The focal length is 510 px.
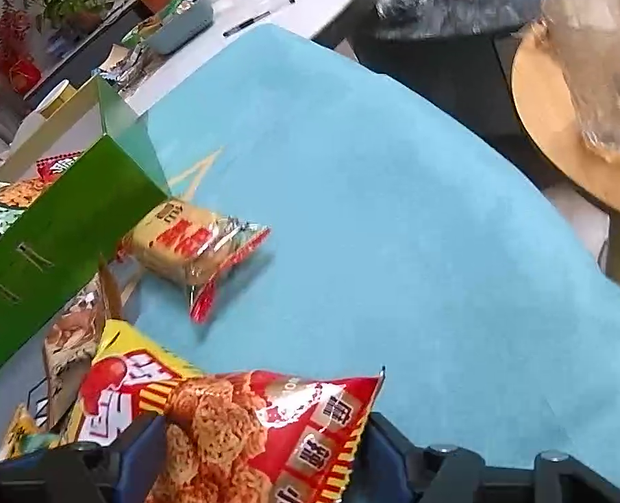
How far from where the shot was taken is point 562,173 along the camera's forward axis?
326 millimetres

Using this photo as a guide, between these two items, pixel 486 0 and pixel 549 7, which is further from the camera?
pixel 486 0

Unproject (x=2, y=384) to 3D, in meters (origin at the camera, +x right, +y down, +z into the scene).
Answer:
(-0.225, 0.095, 0.314)

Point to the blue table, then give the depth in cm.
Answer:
(426, 230), 20.6 cm

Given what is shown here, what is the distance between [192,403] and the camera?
13.2cm

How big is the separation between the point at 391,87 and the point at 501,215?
5.11 inches

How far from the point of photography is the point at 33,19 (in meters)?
2.007

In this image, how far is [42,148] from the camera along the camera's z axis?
1.481 feet

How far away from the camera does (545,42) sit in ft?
1.349

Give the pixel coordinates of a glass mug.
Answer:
[611, 73]

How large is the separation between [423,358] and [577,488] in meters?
0.096

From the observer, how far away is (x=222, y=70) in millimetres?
451

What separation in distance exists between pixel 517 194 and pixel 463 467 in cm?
13.7

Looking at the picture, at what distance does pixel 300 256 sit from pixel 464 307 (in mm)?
87

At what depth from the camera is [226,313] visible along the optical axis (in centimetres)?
23.6

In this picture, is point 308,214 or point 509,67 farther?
point 509,67

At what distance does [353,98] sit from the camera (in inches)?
11.82

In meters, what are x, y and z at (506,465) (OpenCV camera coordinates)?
(0.060, 0.061, 0.133)

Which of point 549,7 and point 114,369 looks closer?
point 114,369
